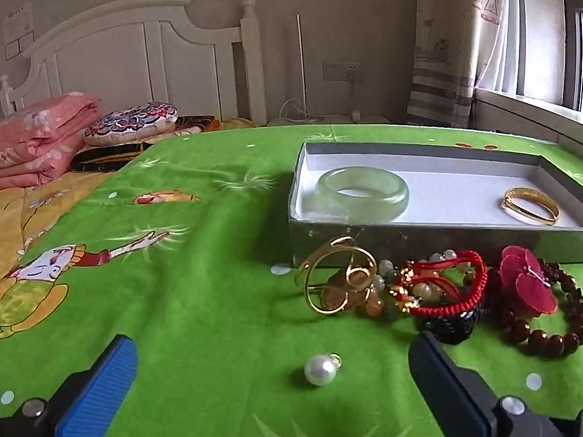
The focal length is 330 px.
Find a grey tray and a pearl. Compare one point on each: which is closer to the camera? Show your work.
Grey tray: pixel (457, 187), depth ≈ 29.0 cm
Pearl: pixel (320, 370), depth ≈ 13.3 cm
Compare the depths: 13.3 < 29.0
Answer: pearl
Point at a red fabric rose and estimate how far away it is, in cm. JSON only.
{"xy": [530, 294], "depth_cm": 13.4}
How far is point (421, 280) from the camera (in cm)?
17.0
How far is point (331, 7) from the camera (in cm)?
112.8
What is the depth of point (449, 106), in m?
0.957
